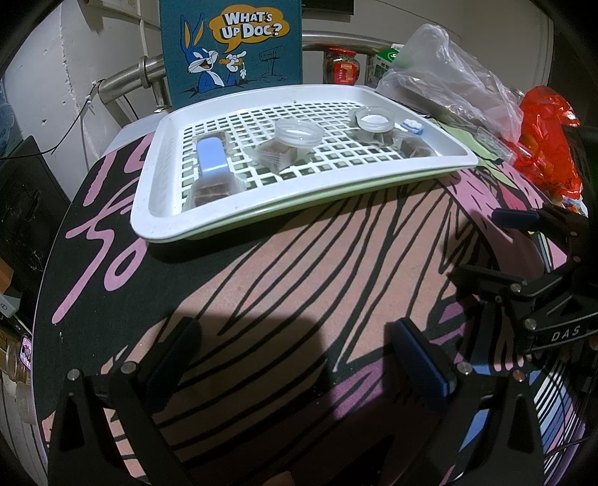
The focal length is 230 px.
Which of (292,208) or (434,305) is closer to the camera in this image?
(434,305)

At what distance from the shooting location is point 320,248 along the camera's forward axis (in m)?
0.144

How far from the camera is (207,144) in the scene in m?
0.149

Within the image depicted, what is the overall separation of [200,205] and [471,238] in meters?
0.208

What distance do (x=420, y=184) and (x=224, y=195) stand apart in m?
0.174

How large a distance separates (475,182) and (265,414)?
301mm

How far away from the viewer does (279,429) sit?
0.082 m

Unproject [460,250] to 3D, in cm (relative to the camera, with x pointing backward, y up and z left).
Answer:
(-14.3, 0.2, -12.6)

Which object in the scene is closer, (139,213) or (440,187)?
(139,213)

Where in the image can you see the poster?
[232, 45]

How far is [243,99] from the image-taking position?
26.5 centimetres

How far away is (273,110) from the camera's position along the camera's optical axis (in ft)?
0.881

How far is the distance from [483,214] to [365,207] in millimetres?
132

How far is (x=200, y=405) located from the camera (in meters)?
0.087

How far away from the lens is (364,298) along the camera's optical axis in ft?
0.405

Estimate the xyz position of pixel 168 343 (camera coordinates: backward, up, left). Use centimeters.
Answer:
(-7.8, -3.7, 5.3)

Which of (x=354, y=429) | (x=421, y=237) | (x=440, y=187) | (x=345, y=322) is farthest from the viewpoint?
(x=440, y=187)

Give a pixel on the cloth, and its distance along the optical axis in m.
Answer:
(284,262), 0.138 m

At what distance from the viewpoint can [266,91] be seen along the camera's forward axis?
0.882ft
